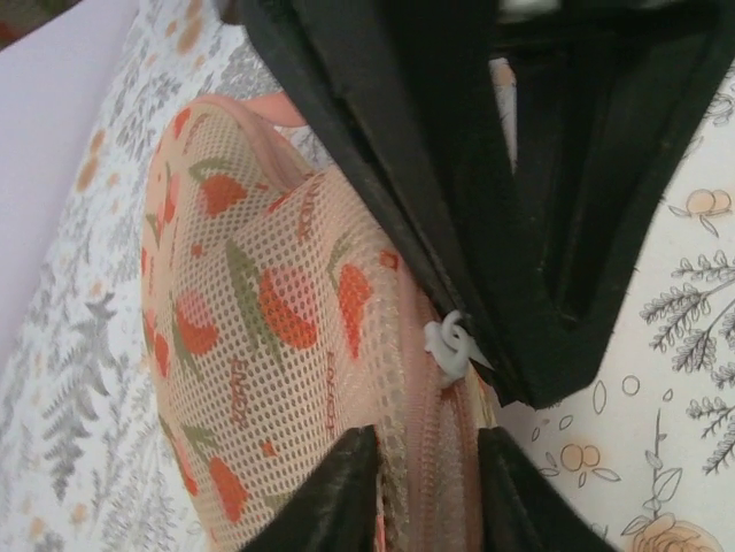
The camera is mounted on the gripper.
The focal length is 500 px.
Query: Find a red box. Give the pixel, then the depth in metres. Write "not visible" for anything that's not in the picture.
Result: not visible
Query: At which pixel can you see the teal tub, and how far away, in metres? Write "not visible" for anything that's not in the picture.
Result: not visible
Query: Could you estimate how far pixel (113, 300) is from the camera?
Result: about 0.420 m
